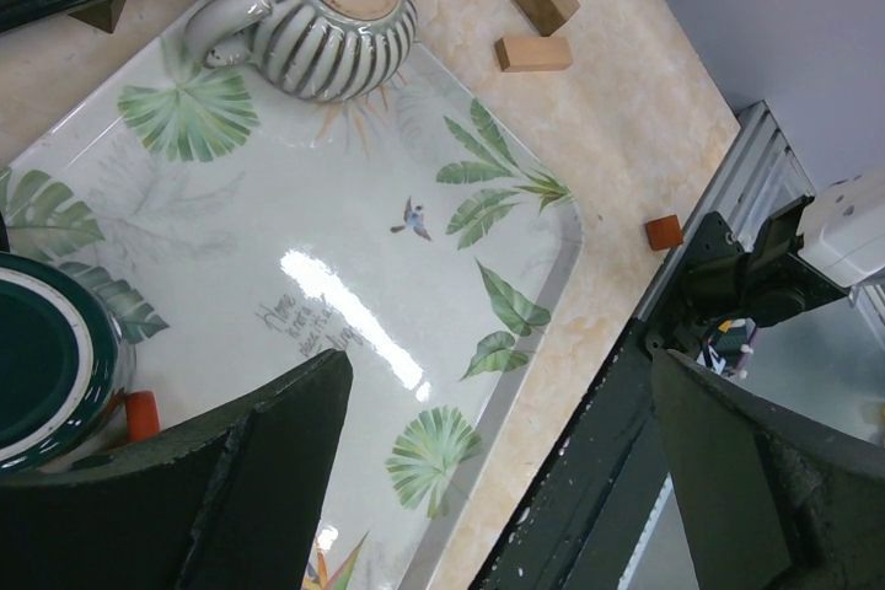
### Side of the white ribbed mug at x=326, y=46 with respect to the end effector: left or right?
Left

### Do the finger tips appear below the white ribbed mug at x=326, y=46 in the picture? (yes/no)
Yes

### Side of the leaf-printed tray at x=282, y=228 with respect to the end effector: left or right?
Left

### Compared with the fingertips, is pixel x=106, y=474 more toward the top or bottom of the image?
Bottom

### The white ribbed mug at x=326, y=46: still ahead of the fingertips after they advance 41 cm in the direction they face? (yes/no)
No

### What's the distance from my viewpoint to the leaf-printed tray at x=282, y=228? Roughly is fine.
Around 32 cm

